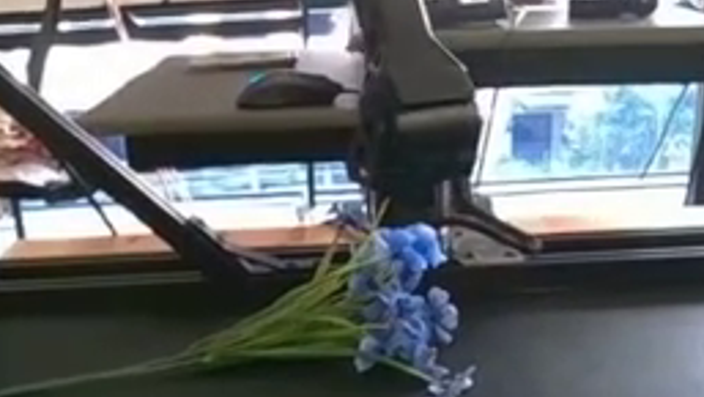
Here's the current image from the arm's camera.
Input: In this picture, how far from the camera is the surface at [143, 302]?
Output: Approximately 661 mm.
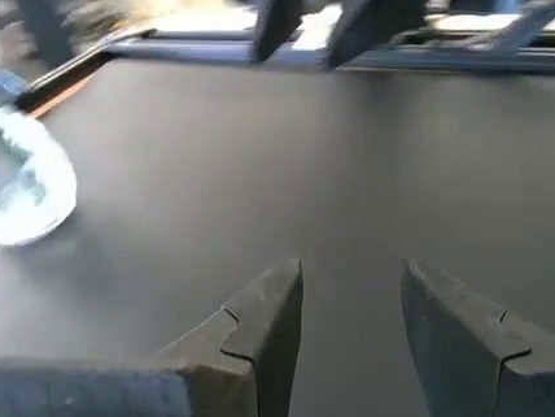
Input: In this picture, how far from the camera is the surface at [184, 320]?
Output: Approximately 252 mm.
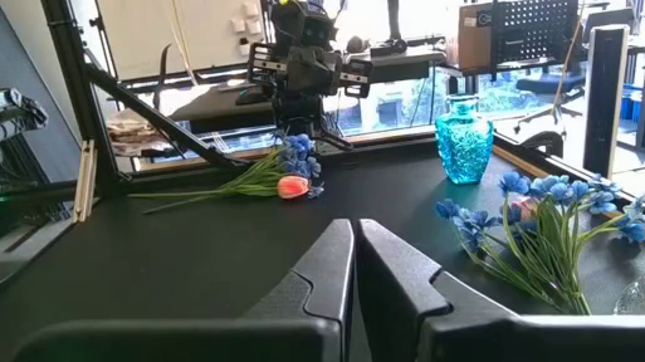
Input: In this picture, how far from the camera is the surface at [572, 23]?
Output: Approximately 2277 mm.
